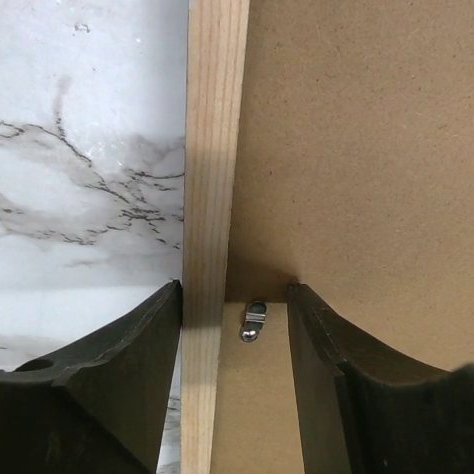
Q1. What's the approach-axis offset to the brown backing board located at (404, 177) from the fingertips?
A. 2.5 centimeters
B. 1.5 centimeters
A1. A.

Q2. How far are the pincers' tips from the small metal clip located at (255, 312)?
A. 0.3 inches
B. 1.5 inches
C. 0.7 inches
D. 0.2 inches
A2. C.

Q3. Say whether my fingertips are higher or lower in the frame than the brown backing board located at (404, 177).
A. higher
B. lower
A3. B.

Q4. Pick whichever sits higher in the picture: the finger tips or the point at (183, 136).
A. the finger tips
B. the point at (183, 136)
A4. B.

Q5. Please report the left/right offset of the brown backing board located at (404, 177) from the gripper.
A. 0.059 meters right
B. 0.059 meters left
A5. A.

